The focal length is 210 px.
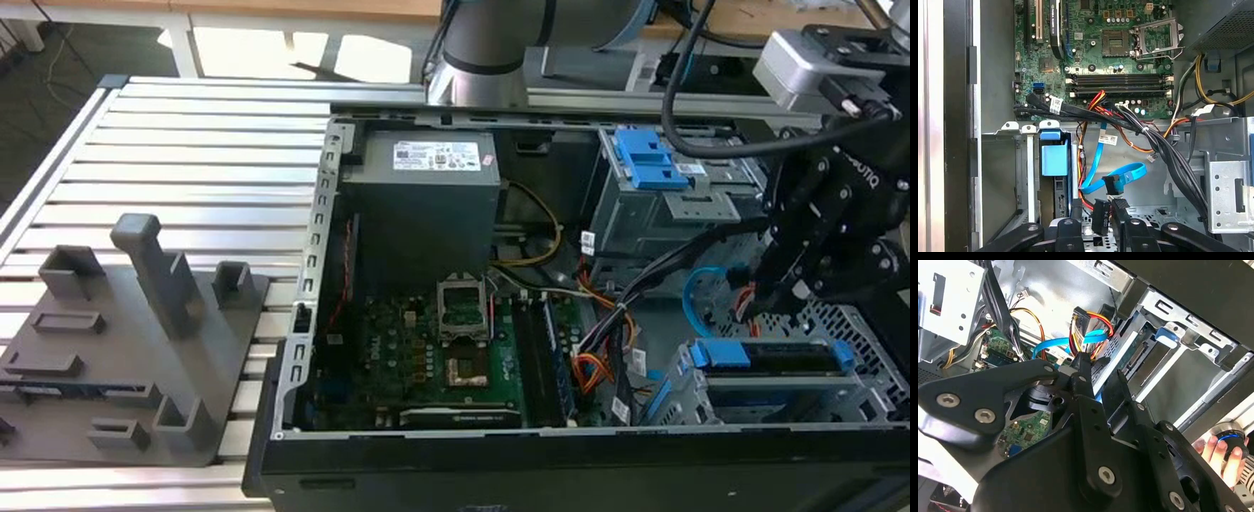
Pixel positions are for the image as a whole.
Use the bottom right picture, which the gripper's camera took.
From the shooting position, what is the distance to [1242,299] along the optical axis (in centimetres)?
12.9

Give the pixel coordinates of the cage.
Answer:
(1191, 349)

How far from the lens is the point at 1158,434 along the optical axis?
0.320 ft

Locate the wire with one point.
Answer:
(1049, 344)

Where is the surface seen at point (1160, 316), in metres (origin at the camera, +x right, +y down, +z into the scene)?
(0.052, -0.047, 0.141)

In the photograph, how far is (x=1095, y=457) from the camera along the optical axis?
0.222ft

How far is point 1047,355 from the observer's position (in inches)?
11.22

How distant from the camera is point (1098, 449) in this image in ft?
0.23

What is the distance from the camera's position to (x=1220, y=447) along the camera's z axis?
1.275ft

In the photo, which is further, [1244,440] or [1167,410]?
[1244,440]

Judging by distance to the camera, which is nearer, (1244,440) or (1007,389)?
(1007,389)

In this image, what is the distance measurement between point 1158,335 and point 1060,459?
124mm

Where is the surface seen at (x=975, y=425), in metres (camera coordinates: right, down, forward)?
(-0.033, 0.012, 0.062)

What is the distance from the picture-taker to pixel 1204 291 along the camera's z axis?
0.417ft

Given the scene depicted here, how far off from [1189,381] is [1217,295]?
0.396 ft

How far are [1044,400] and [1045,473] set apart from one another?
0.05m

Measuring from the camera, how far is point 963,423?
0.200ft

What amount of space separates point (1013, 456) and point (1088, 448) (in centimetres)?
2.4

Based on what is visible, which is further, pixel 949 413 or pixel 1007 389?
pixel 1007 389
